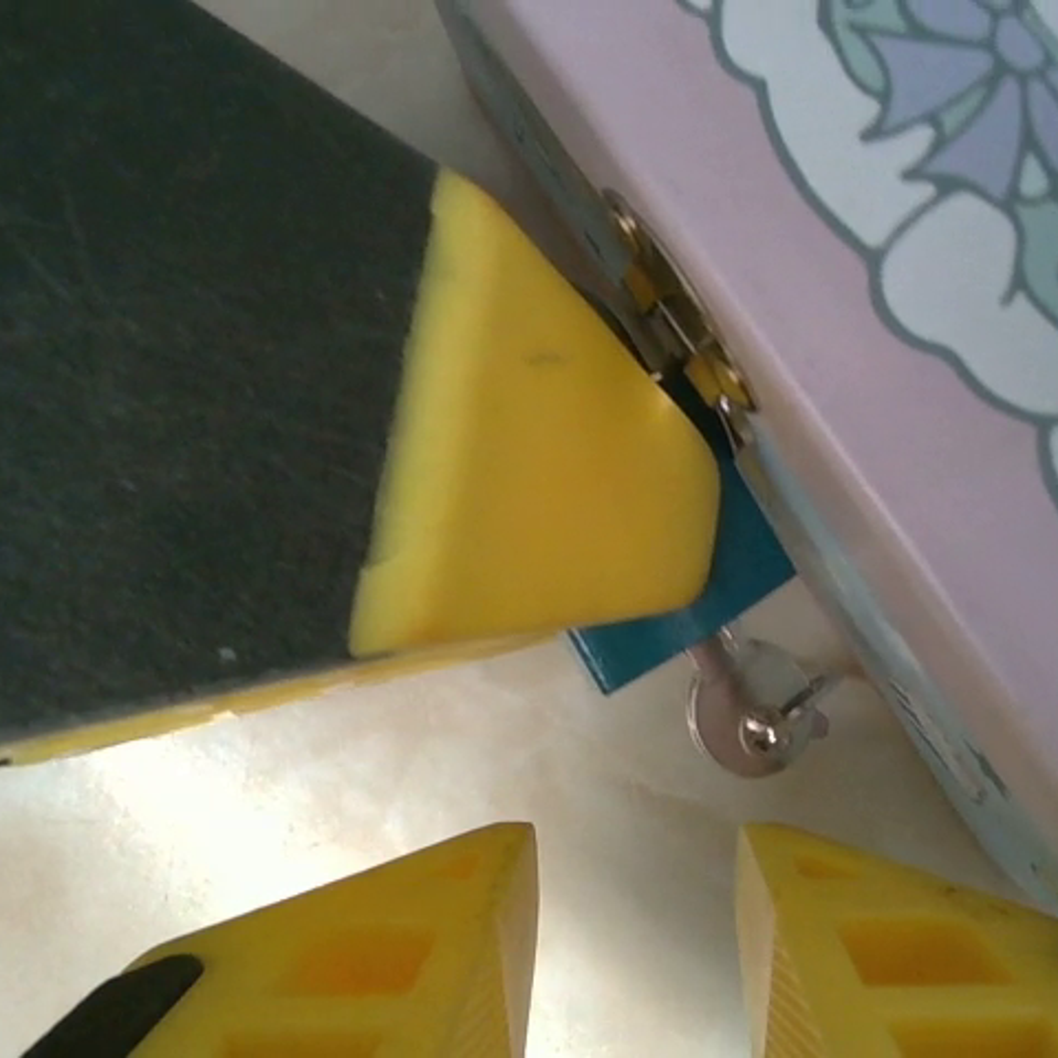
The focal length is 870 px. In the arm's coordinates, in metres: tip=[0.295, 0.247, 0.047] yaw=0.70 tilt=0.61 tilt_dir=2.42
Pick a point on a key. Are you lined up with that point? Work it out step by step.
Key: pixel (754, 713)
Going straight down, the gripper lands at: (663, 811)
Gap right in the picture ≈ 0.014 m
Gap up in the picture ≈ 0.014 m
Picture right, in the arm's axes = (cos(yaw), sin(yaw)) = (cos(0.70), sin(0.70)) = (0.765, 0.644)
Picture up, in the arm's axes = (-sin(yaw), cos(yaw)) = (-0.644, 0.765)
Move = gap right × picture right + gap up × picture up = 0.014 × (0.765, 0.644) + 0.014 × (-0.644, 0.765) = (0.002, 0.020) m
Goal = tip + move = (0.295, 0.247) + (0.002, 0.020) = (0.297, 0.267) m
Distance to move = √(0.002² + 0.020²) = 0.02010 m
Lined up (within 0.02 m)? 0.02010 ≥ 0.02, so no
